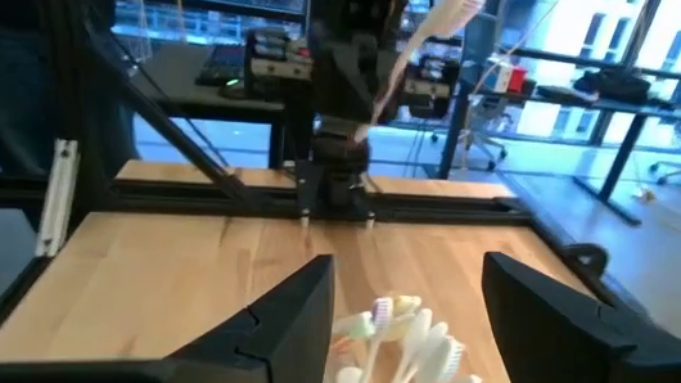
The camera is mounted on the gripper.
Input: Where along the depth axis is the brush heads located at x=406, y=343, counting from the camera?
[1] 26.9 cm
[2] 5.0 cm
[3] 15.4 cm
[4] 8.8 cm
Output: [1]
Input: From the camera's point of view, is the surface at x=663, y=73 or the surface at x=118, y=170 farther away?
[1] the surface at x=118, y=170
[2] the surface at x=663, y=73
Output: [2]
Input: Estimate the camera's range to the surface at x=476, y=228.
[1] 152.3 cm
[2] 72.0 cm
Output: [2]
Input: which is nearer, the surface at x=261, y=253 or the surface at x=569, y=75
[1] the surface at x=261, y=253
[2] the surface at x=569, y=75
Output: [1]
